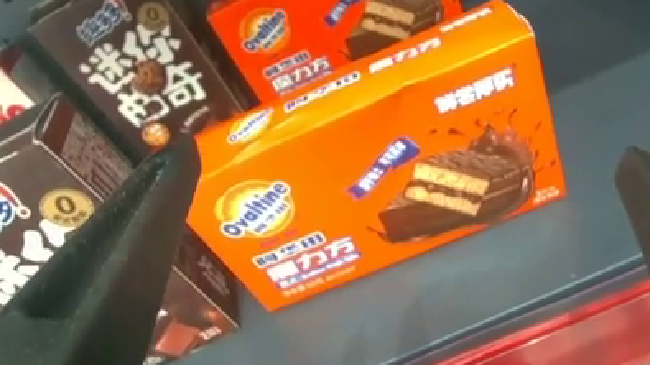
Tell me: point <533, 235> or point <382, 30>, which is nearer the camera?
Point <533, 235>.
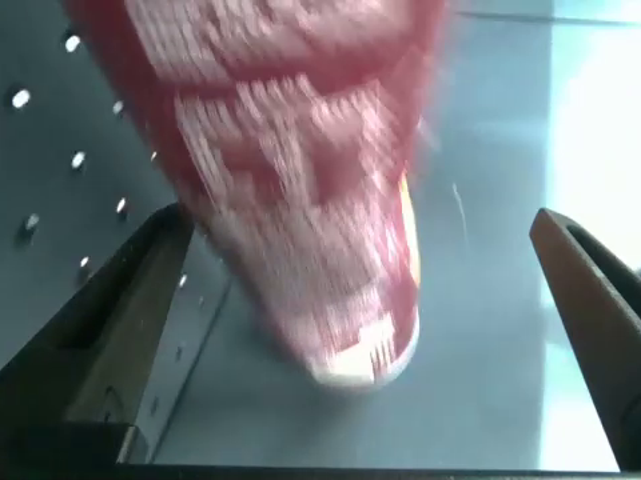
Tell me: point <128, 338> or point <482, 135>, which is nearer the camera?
Point <128, 338>.
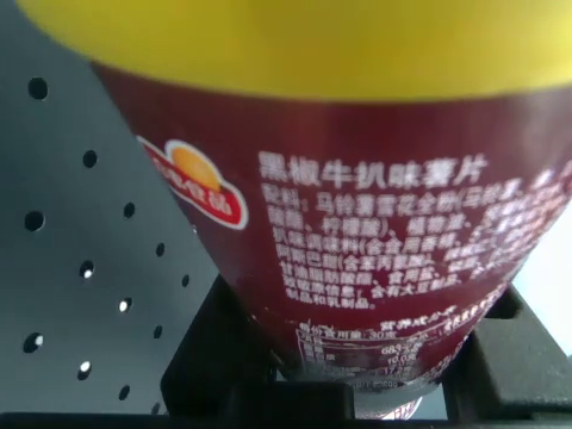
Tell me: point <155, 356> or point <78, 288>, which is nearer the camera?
Point <78, 288>.
